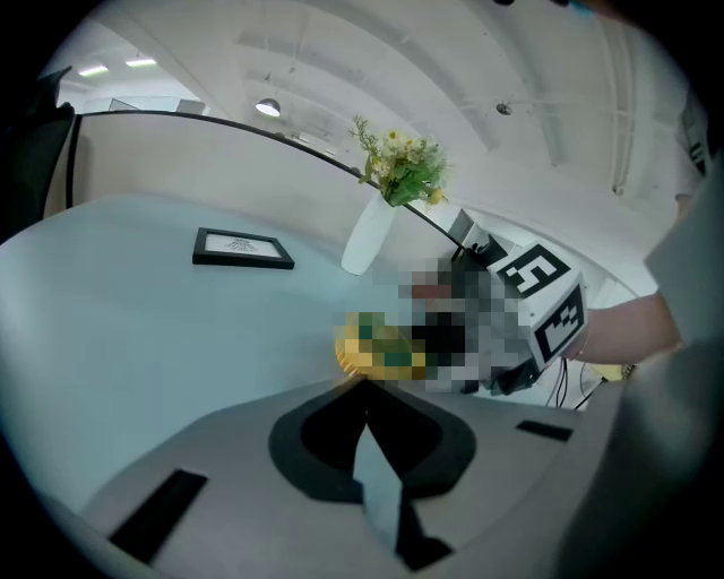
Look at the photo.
The surface at (261, 335) — depth?
A: 7.4 cm
B: 28.0 cm
C: 14.4 cm
Answer: C: 14.4 cm
Compute the depth of the surface at (447, 248) in camera coordinates.
A: 160.0 cm
B: 45.0 cm
C: 84.9 cm
D: 23.9 cm
Answer: C: 84.9 cm
How far away from the viewer does the surface at (410, 139) sit?
A: 11.0 cm
B: 99.4 cm
C: 47.7 cm
D: 22.9 cm
Answer: D: 22.9 cm
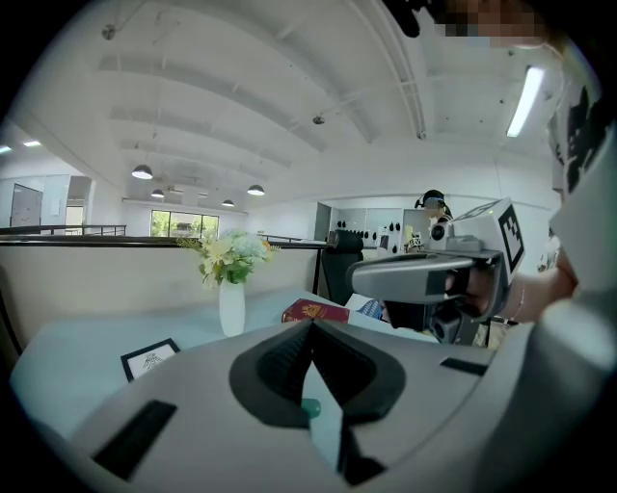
The surface at (364, 191) — depth?
A: 170.7 cm
B: 312.7 cm
Answer: B: 312.7 cm
Compute the depth of the surface at (441, 277) in camera coordinates.
A: 3.9 cm
B: 7.5 cm
Answer: B: 7.5 cm
How far away from the viewer does the surface at (316, 146) sit?
A: 351.0 cm
B: 541.1 cm
Answer: A: 351.0 cm
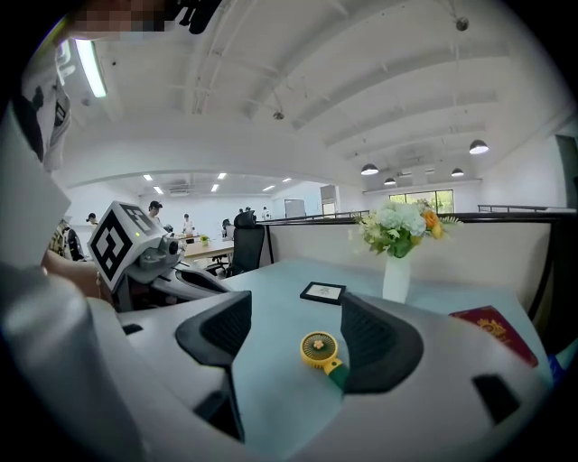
The surface at (256, 272) — depth?
A: 75.9 cm
B: 53.6 cm
Answer: A: 75.9 cm
Compute the depth of the surface at (278, 216) in camera coordinates.
A: 1532.5 cm
B: 526.0 cm
C: 2615.7 cm
D: 897.8 cm
Answer: B: 526.0 cm
How far away from the viewer does the surface at (297, 275) sit?
A: 41.8 cm
B: 67.9 cm
C: 25.7 cm
D: 110.3 cm
Answer: B: 67.9 cm
